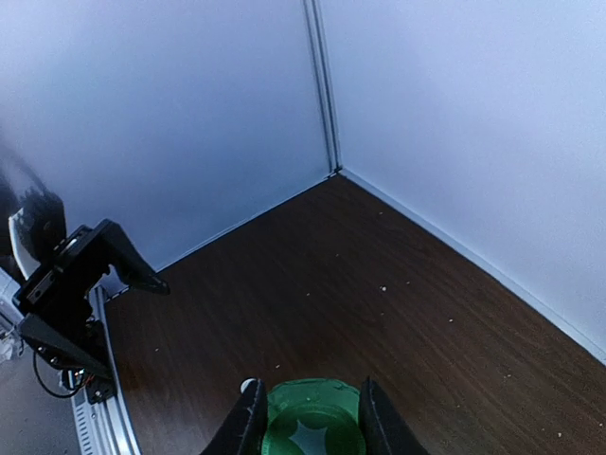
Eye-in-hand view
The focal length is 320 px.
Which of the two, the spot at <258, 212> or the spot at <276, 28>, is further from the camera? spot at <258, 212>
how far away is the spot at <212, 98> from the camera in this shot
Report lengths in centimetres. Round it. 63
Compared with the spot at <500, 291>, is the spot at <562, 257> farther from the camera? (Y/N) N
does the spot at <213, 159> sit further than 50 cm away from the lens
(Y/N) Y
